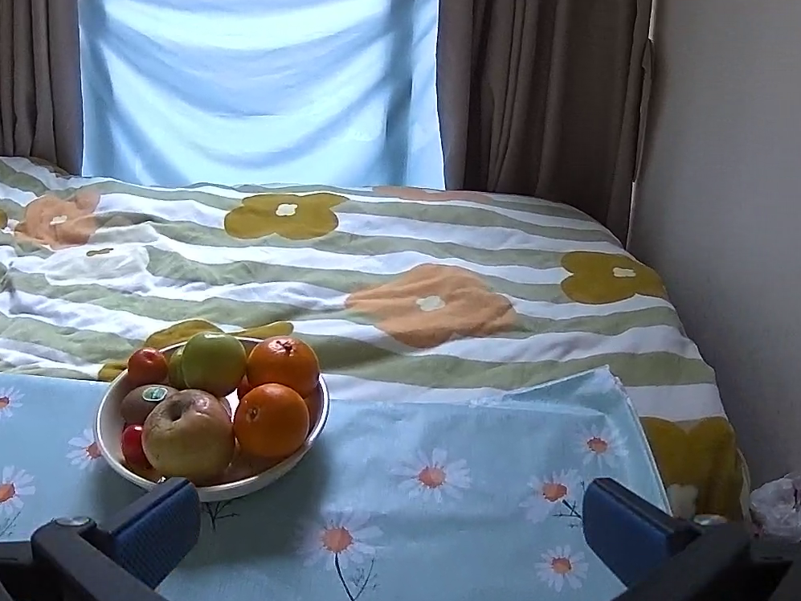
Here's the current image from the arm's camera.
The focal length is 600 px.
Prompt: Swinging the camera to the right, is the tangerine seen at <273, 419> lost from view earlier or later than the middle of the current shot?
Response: Earlier.

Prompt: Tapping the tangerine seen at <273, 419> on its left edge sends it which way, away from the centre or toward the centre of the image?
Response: Toward the centre.

